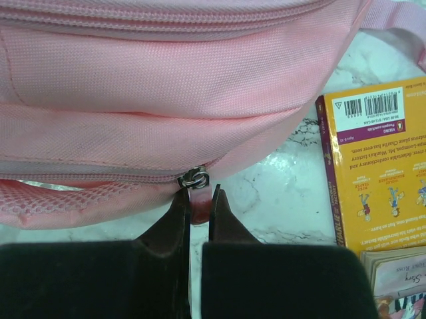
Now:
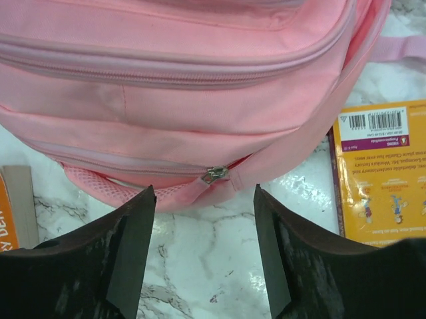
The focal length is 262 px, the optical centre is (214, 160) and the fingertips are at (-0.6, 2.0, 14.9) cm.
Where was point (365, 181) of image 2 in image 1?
[362, 176]
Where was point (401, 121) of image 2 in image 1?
[397, 104]
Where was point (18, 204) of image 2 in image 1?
out of view
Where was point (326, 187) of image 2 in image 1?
[319, 185]
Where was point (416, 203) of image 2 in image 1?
[412, 193]
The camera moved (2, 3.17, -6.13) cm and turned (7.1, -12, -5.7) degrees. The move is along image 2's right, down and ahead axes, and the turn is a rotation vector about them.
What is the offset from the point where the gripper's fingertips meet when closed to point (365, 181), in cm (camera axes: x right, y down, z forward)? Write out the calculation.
In image 1: (362, 176)
Lens distortion: small
Without the rotation = (362, 176) rotated by (-7.1, 12, 5.7) degrees = (445, 235)
Shift in x = 445 - 365 = 80 px
Pixels from centre = 445 - 214 = 231 px
Depth = (focal length * move right - pixels from centre * move ahead) / shift = (262 * 2 - 231 * (-6.13)) / 80 = (524 - (-1416.03)) / 80 = 1940.03 / 80 = 24.3 cm
Right of the camera = (x - centre x) * depth / focal length = (365 - 214) * 24.3 / 262 = 14.0 cm
Down from the camera = (y - centre y) * depth / focal length = (181 - 160) * 24.3 / 262 = 1.9 cm
Offset = (right, down, depth) - fingertips = (14.0, 1.9, 24.3) - (-0.6, 2.0, 14.9) = (14.6, -0.1, 9.4) cm
Between the fingers? no
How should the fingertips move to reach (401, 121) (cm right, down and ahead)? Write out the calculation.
In image 1: (397, 104)
Lens distortion: small
Without the rotation = (397, 104) rotated by (-7.1, 12, 5.7) degrees = (494, 154)
Shift in x = 494 - 401 = 93 px
Pixels from centre = 494 - 214 = 280 px
Depth = (focal length * move right - pixels from centre * move ahead) / shift = (262 * 2 - 280 * (-6.13)) / 93 = (524 - (-1716.4)) / 93 = 2240.4 / 93 = 24.1 cm
Right of the camera ≈ 17.4 cm
Down from the camera ≈ -3.7 cm
Offset = (right, down, depth) - fingertips = (17.4, -3.7, 24.1) - (-0.6, 2.0, 14.9) = (18.0, -5.7, 9.2) cm
Between the fingers? no
